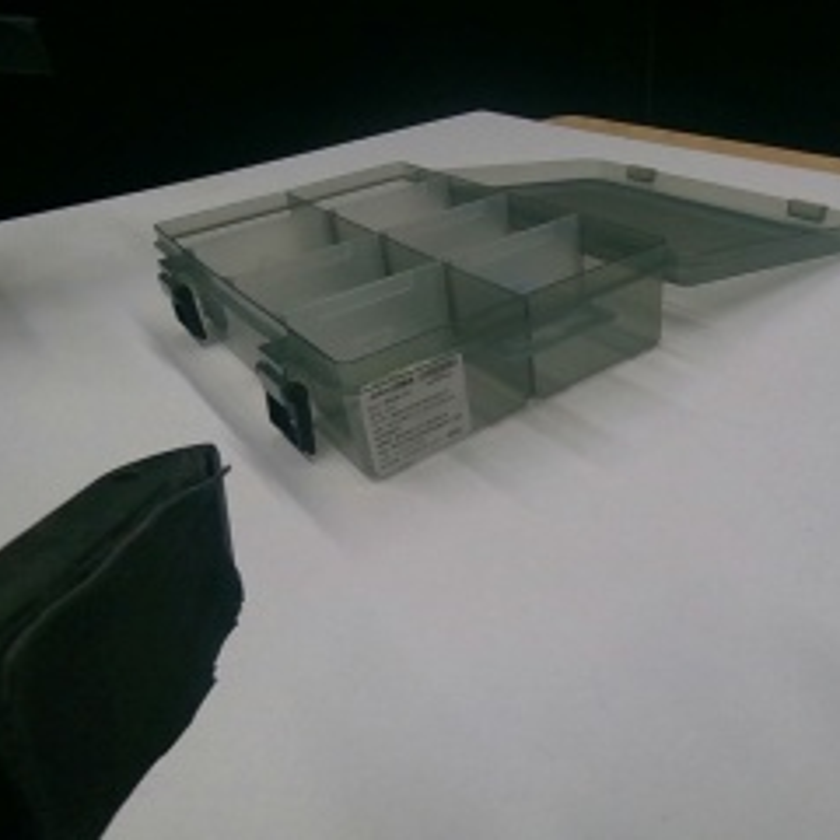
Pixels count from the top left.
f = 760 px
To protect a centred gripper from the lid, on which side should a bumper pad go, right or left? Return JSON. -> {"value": "right"}
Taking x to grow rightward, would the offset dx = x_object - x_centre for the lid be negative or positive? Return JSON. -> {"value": "positive"}
